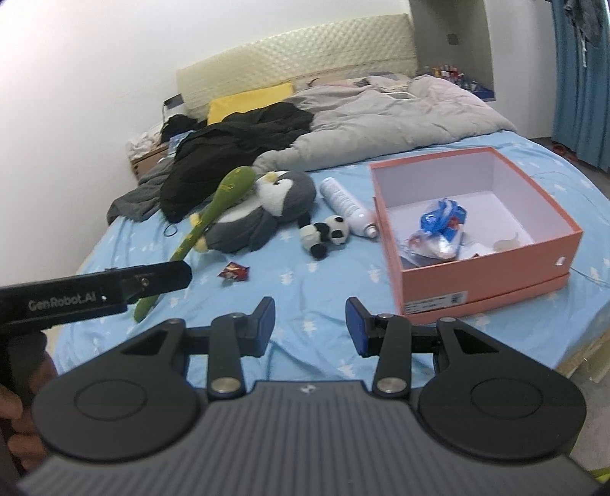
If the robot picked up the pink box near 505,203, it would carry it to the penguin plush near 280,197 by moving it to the left in the frame.
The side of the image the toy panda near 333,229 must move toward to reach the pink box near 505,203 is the right.
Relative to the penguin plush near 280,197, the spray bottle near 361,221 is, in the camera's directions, 0.170 m to the right, 0.058 m down and 0.070 m back.
